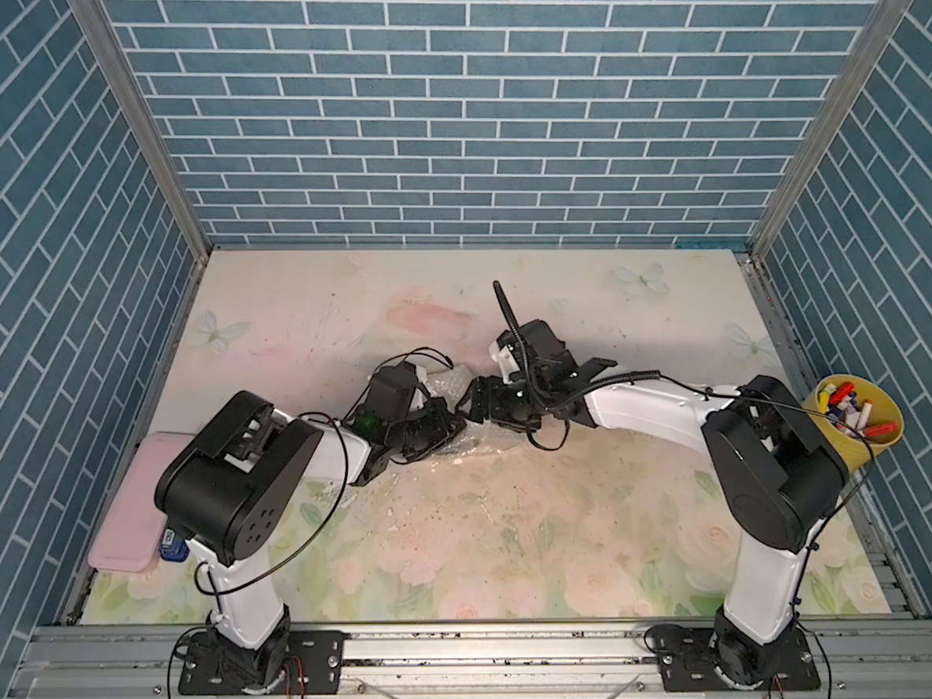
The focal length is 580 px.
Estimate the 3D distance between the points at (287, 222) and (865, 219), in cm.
106.2
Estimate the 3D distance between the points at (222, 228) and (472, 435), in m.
0.706
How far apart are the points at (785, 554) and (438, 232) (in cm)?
88.6
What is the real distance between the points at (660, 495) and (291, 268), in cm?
81.7
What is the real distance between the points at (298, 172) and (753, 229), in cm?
95.7
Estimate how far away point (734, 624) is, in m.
0.654
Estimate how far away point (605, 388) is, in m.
0.661
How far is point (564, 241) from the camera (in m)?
1.272
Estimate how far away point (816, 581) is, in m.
0.823
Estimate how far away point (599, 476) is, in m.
0.922
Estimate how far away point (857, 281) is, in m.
0.966
